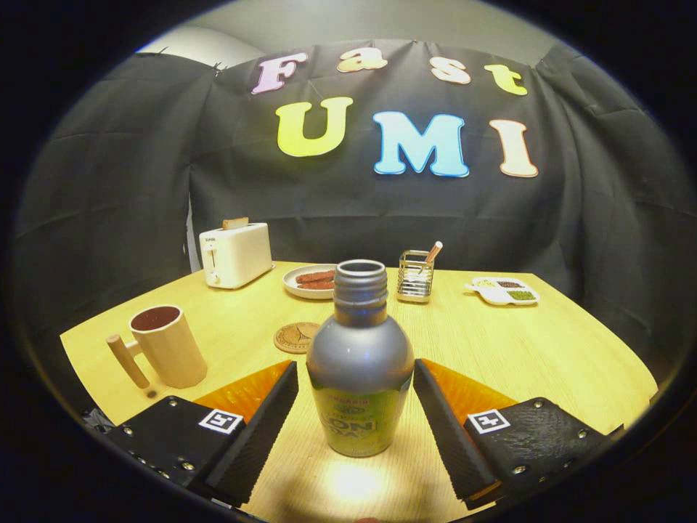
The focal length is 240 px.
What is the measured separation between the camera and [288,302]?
471 millimetres

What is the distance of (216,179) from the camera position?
902mm

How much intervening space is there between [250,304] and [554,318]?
24.26 inches

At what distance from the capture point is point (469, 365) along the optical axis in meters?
0.249

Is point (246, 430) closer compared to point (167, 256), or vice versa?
point (246, 430)

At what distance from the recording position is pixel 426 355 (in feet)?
0.939

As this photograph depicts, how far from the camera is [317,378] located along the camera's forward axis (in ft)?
0.353

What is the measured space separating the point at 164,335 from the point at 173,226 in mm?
999

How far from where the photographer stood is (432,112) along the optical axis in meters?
0.631

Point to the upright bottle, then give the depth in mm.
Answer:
[360,364], 100 mm

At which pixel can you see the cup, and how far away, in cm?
(167,346), 19.0 cm

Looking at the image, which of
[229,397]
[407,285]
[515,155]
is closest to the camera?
[229,397]

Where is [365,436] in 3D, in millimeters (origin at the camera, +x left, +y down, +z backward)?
(-10, 130, -113)

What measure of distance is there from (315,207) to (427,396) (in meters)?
0.789

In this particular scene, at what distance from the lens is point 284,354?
0.975 feet

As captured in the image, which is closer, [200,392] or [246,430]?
[246,430]

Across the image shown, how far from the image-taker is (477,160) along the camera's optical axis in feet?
2.079

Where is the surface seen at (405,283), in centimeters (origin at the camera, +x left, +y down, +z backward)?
(-11.4, 5.1, -46.6)

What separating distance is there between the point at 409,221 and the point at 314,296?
441mm
